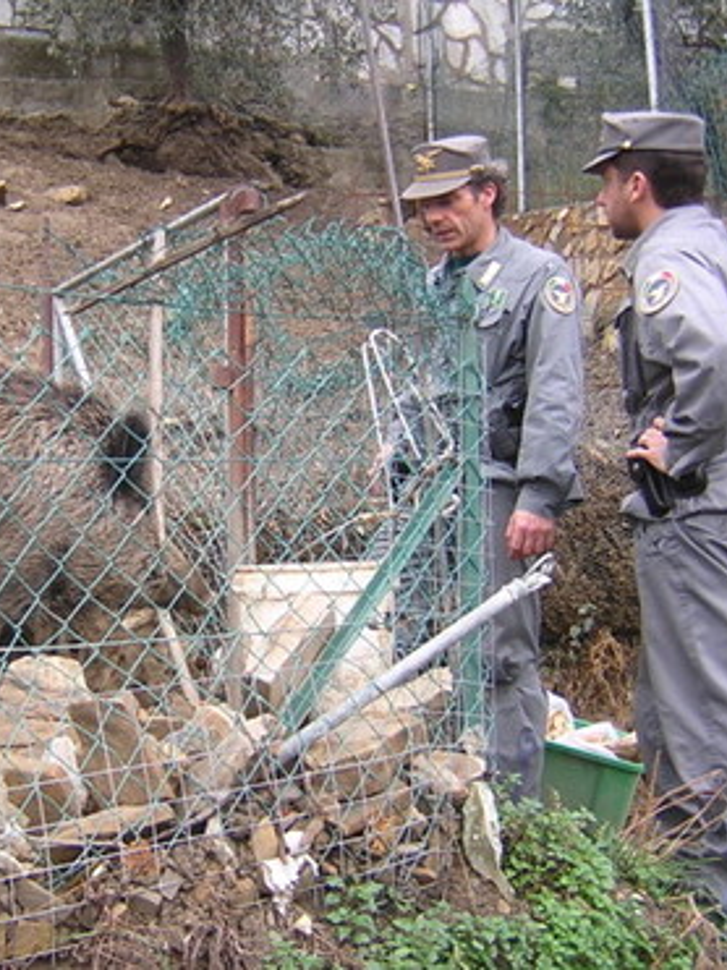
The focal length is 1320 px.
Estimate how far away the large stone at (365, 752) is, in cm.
309.4
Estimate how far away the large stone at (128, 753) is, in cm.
289.6
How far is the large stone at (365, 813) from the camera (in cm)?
305.1
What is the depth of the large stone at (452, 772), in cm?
319.9
